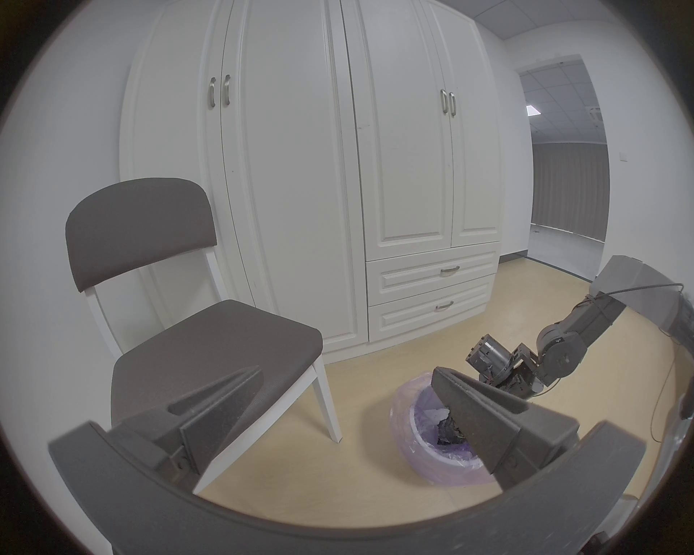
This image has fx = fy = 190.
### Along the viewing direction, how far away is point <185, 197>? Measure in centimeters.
Point <185, 197> appears at a camera distance of 36.3cm.

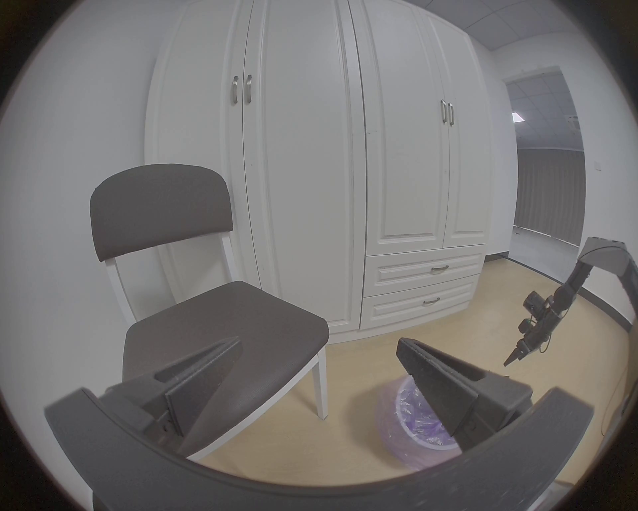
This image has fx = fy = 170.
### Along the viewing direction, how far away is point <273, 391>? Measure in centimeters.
Point <273, 391> appears at a camera distance of 20.0cm.

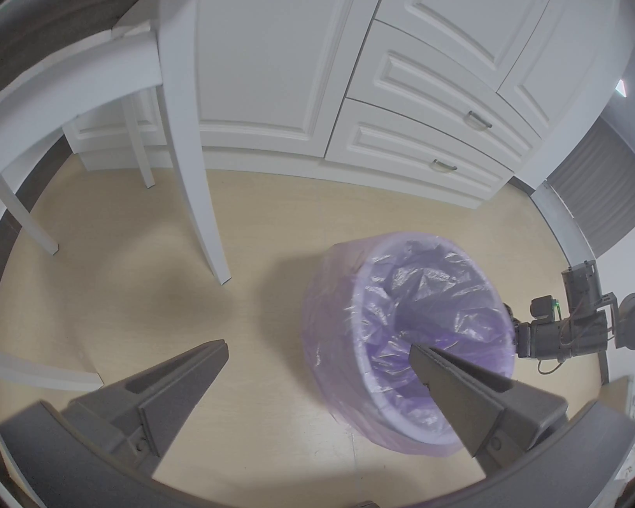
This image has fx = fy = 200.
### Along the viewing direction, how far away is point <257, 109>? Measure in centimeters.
Point <257, 109> appears at a camera distance of 39.1cm.

